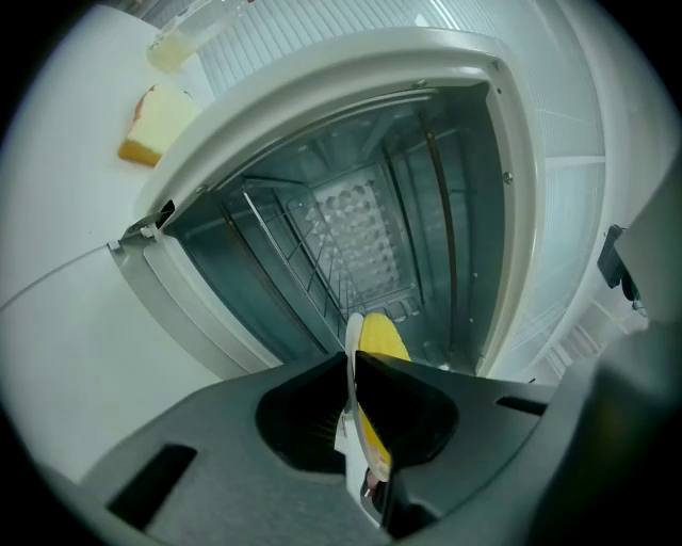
Input: What's the extra depth of the surface at [224, 321] beyond the surface at [428, 390]?
Output: approximately 5.1 centimeters
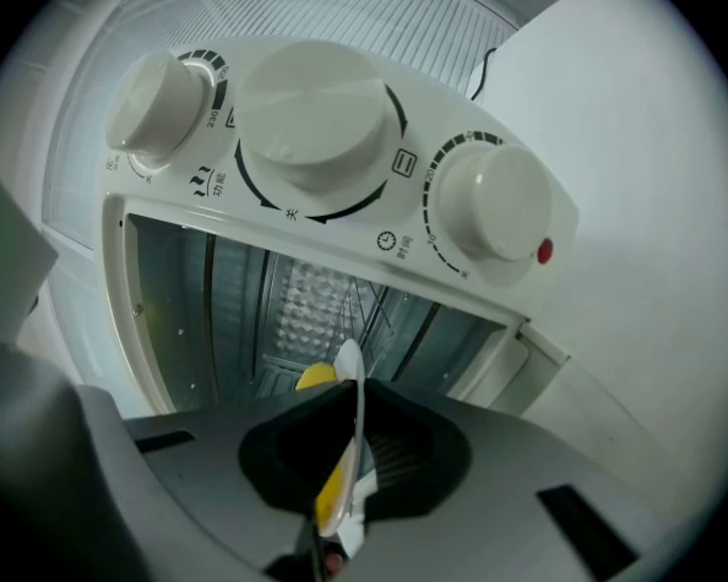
Input: What's the extra depth of the surface at [232, 313] beyond the surface at [485, 395]?
Output: approximately 22.5 centimeters
